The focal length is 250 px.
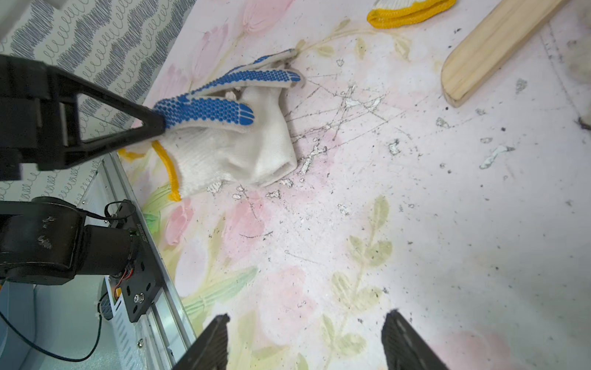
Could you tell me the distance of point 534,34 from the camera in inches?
6.40

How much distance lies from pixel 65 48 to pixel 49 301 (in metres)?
0.474

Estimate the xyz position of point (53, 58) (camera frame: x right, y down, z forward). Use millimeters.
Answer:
(-439, -215, 464)

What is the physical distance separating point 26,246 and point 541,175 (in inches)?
18.61

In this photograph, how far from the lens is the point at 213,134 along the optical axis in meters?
0.243

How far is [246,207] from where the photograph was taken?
0.927 ft

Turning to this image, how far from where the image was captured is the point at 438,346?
6.06 inches

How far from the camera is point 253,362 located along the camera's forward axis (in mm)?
228

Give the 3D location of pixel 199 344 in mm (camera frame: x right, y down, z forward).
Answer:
(-29, 46, 77)

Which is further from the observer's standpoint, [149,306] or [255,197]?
[149,306]

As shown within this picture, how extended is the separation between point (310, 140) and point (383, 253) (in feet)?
0.408

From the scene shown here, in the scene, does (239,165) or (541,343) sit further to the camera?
(239,165)

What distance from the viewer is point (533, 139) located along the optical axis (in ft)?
0.497

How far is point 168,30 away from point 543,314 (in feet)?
2.311

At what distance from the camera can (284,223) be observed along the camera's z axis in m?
0.247

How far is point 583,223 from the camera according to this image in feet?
0.428

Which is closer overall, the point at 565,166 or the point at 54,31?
the point at 565,166
